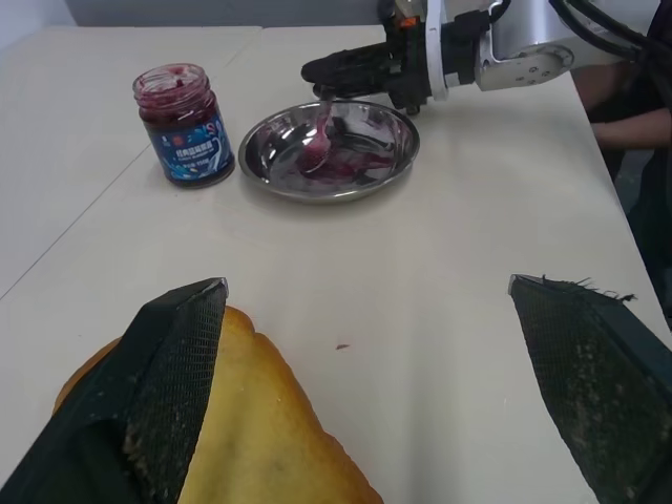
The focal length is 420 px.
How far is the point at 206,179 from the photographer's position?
0.324 m

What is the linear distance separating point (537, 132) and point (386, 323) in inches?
9.29

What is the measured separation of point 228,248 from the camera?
0.914ft

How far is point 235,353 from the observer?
198 millimetres

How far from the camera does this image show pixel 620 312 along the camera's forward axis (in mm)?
71

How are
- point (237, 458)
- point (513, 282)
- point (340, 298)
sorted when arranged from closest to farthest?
point (513, 282), point (237, 458), point (340, 298)

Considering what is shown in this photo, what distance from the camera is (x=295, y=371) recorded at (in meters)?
0.210

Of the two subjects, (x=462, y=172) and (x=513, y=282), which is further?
(x=462, y=172)

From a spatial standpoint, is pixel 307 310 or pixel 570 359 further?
pixel 307 310

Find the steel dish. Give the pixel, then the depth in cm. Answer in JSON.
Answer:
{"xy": [263, 174], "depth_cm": 32.0}

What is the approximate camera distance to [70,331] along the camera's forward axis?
0.783 feet

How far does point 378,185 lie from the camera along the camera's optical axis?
28.2 centimetres

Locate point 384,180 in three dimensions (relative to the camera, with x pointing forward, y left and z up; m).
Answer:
(0.285, -0.034, 0.051)

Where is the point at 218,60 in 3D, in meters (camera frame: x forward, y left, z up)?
(0.519, 0.147, 0.245)

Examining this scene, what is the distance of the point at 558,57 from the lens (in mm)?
283

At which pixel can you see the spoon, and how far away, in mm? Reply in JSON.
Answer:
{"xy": [320, 142], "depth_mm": 352}

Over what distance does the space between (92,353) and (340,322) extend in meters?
0.137

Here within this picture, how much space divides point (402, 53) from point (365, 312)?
0.203m
